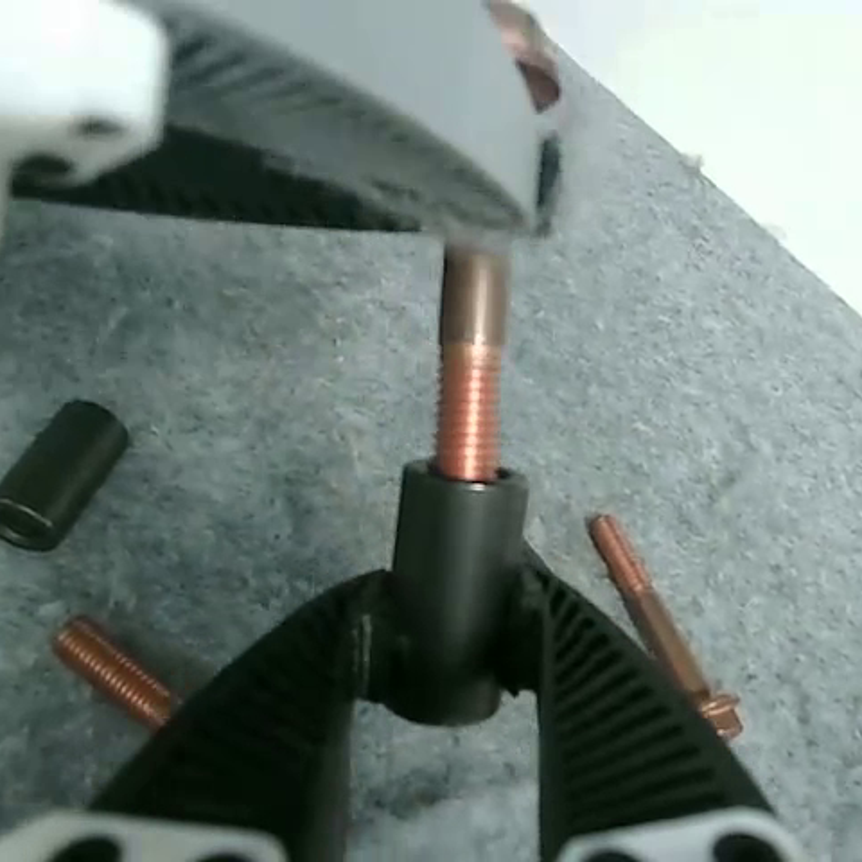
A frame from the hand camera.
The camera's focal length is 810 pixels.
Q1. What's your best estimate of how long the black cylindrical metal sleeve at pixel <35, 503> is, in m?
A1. I make the black cylindrical metal sleeve at pixel <35, 503> about 0.037 meters.

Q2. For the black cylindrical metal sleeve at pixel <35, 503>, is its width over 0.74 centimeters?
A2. yep

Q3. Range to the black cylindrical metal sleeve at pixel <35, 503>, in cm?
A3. Roughly 17.8 centimeters from the viewpoint.

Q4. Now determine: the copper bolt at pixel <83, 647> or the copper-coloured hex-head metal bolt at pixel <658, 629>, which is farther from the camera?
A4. That would be the copper-coloured hex-head metal bolt.

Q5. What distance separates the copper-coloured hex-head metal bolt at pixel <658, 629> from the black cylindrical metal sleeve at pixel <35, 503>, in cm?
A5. ~16.4 centimeters

